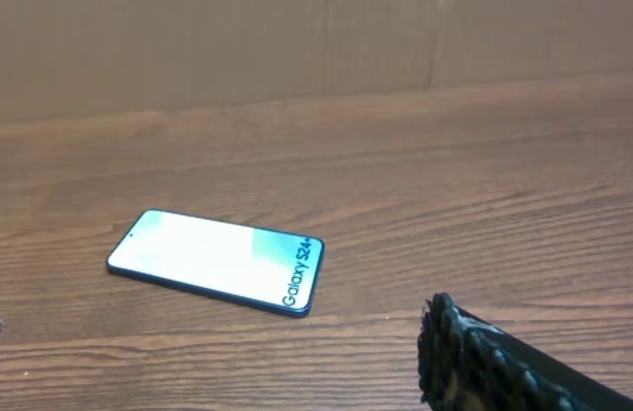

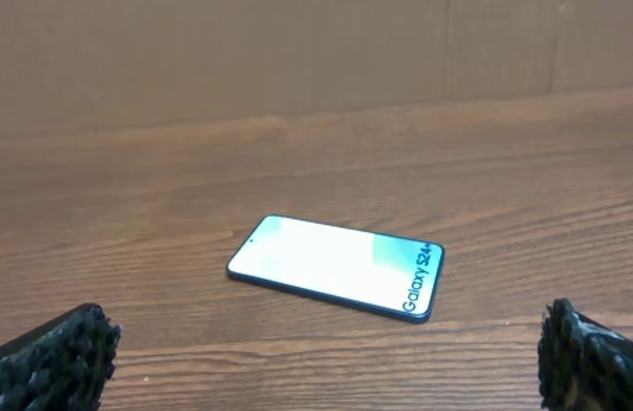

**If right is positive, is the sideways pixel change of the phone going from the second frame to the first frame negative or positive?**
Negative

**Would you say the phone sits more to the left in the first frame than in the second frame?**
Yes

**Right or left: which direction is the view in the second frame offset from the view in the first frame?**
Left

